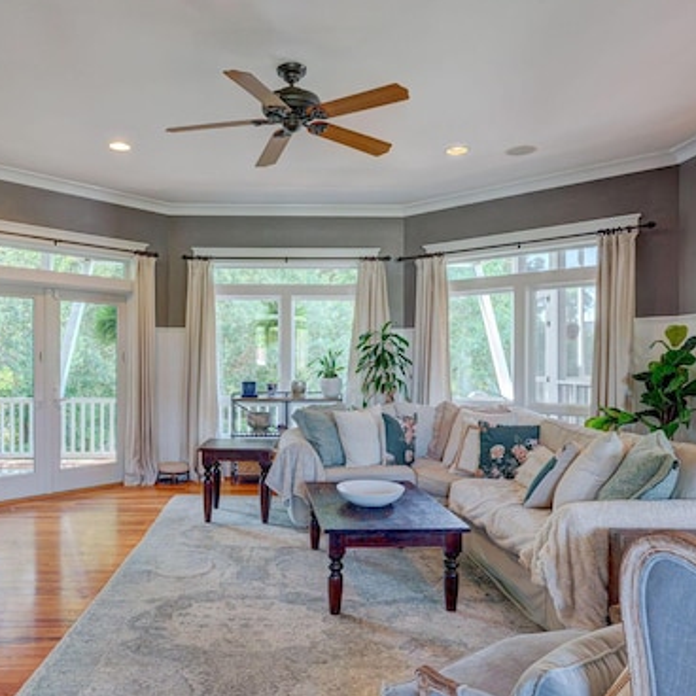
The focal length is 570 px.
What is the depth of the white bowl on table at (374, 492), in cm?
335.4
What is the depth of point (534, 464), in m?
3.787
